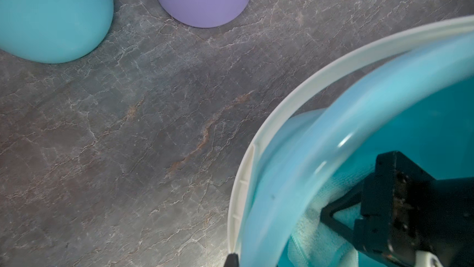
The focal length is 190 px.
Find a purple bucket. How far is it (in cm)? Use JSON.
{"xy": [199, 10], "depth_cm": 26.0}
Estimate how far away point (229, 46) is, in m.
0.30
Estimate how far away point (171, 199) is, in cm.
27.0
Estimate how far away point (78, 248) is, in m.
0.26
